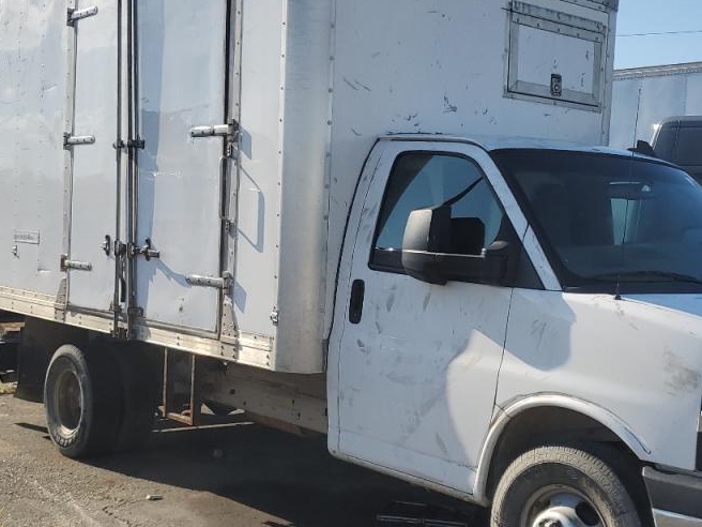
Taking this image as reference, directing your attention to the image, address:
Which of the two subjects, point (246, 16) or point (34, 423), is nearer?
point (246, 16)

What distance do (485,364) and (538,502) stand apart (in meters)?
0.65

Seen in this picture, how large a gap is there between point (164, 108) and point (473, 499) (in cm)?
315

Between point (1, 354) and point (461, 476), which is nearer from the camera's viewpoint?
point (461, 476)

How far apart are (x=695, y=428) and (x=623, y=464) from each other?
1.32 feet

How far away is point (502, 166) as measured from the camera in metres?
4.86

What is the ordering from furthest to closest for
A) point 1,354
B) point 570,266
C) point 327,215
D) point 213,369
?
1. point 1,354
2. point 213,369
3. point 327,215
4. point 570,266

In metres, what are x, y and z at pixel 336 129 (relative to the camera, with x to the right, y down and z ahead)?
(-0.07, -0.69, 5.40)

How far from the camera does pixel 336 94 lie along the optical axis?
539cm

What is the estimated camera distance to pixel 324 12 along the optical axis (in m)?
5.34

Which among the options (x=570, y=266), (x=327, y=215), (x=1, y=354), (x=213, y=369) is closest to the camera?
(x=570, y=266)

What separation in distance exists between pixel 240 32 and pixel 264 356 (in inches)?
69.9

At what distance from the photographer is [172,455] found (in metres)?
7.81

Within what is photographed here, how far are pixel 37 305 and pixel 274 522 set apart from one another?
112 inches

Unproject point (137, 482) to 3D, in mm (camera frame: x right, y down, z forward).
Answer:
(-1417, 1457, 6935)

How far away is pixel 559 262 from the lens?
4.49 m

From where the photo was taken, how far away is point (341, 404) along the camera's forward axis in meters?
5.30

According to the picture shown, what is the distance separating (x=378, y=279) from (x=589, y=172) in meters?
1.16

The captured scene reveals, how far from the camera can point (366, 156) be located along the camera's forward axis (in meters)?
5.49

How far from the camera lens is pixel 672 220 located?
16.5 ft

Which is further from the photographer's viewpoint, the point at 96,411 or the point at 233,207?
the point at 96,411

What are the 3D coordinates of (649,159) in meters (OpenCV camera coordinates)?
(1.59, -0.56, 5.51)

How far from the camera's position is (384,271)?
514 centimetres
